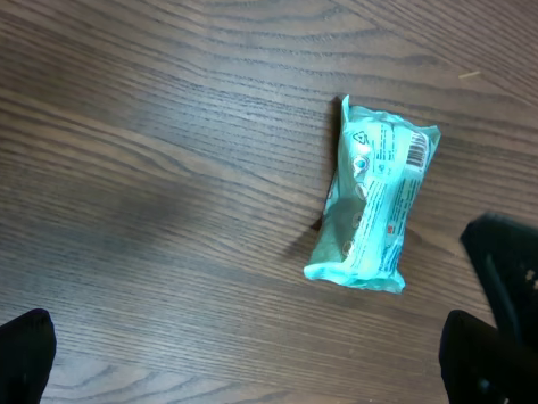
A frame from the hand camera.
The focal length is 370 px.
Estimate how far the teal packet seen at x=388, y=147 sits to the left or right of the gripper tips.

To line the gripper up with the teal packet seen at x=388, y=147, it needs to move 3.8 in to the right.

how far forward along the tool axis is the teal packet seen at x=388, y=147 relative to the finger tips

The axial distance from the jaws to the teal packet seen at x=388, y=147 is 6.3 in.

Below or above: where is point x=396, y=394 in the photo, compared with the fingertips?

In the photo, point x=396, y=394 is below the fingertips.

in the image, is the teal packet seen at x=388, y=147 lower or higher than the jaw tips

The teal packet seen at x=388, y=147 is higher in the image.

